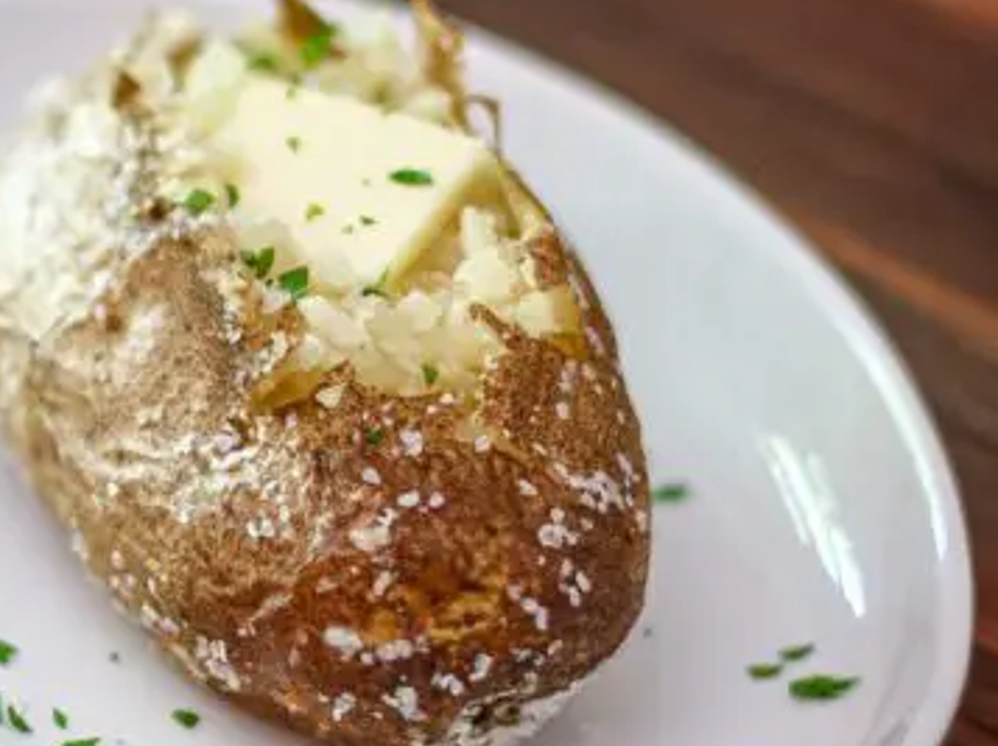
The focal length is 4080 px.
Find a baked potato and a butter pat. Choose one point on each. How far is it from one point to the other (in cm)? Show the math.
Baked potato: at (314, 381), depth ≈ 47.0 cm
Butter pat: at (350, 177), depth ≈ 49.2 cm
Difference in the image plane ≈ 2.5 cm
Depth difference = 49.2 - 47.0 = 2.2 cm
Total distance = √(difference in the image plane² + depth difference²) = √(2.5² + 2.2²) = 3.3 cm
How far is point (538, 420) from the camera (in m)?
0.474
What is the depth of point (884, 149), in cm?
61.9
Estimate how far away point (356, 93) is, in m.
0.511
